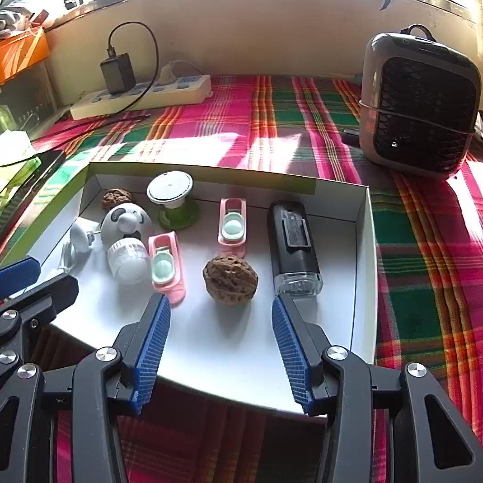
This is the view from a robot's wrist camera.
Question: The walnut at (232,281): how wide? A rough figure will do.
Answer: roughly 29 mm

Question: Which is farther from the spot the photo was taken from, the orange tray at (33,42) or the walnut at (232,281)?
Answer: the orange tray

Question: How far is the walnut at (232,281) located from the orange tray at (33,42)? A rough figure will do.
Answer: roughly 576 mm

